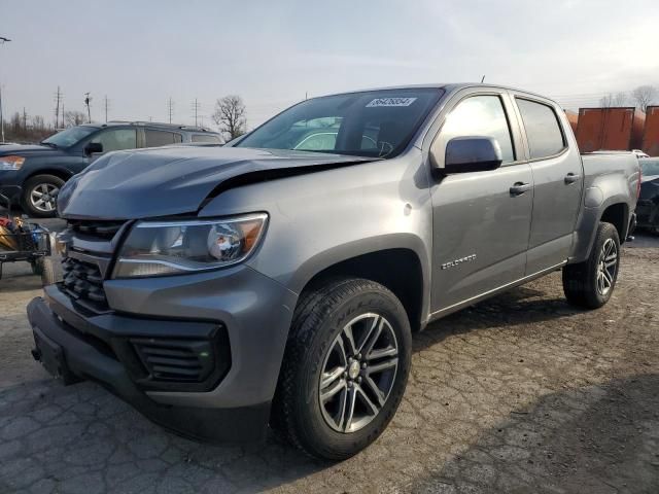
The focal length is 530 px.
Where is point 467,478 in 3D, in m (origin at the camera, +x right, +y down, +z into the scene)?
(0.63, 1.04, 2.39)

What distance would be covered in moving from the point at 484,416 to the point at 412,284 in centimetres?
85

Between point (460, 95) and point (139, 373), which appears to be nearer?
point (139, 373)

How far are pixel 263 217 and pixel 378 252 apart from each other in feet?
2.50

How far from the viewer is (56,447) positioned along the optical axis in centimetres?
259

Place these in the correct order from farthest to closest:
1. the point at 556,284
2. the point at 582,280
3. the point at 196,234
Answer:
the point at 556,284 > the point at 582,280 > the point at 196,234

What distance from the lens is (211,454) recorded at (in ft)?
8.42

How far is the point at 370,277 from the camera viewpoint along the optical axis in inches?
111

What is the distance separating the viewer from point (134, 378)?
6.68 ft

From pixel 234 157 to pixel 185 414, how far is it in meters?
1.15

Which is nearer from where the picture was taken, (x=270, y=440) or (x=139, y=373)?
(x=139, y=373)

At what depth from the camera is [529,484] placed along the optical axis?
7.72ft

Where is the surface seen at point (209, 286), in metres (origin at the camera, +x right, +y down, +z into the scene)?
(-0.44, 0.15, 1.97)

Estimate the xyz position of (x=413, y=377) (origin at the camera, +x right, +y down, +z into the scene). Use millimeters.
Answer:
(545, 846, 3443)

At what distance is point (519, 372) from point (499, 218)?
1.05 metres

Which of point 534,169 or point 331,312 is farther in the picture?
point 534,169

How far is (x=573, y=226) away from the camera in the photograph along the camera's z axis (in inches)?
169

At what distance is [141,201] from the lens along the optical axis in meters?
2.11

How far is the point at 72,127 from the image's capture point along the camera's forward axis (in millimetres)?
10383

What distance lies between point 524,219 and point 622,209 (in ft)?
6.94

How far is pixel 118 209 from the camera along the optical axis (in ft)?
7.09

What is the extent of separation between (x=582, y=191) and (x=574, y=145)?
0.40 meters

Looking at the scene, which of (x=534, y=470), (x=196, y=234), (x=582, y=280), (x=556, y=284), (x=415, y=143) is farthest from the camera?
(x=556, y=284)
